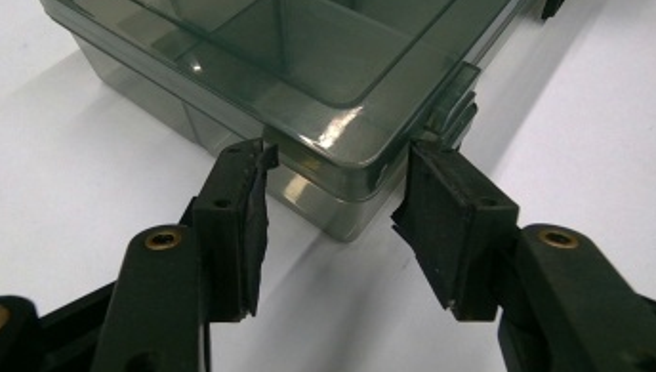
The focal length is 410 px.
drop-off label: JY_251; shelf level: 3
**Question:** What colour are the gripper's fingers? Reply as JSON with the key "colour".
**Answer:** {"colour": "black"}

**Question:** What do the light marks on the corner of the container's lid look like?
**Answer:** They are bright, shiny streaks where light reflects off the smooth surface.

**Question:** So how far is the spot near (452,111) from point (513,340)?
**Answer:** 2.0 inches.

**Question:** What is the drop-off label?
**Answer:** JY_251

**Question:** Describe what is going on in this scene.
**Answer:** A two-fingered gripper is open around the near corner of a see-through plastic container with dividers inside. The container sits on a plain, pale surface.

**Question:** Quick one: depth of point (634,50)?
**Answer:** 7.1 inches.

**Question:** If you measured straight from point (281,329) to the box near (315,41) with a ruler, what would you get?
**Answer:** 3.1 inches.

